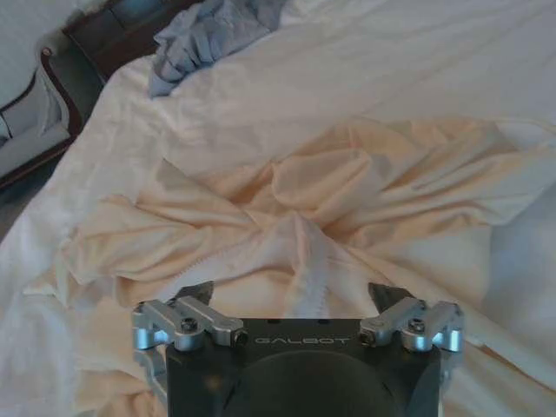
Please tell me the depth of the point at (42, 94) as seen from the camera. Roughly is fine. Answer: 262 centimetres
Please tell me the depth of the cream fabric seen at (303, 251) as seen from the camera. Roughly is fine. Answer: 23 centimetres
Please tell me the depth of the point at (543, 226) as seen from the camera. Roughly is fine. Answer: 24 centimetres
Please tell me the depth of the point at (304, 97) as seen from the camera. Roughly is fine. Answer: 53 centimetres
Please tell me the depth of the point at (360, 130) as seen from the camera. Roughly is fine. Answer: 34 centimetres
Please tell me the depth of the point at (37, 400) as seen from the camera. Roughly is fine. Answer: 34 centimetres
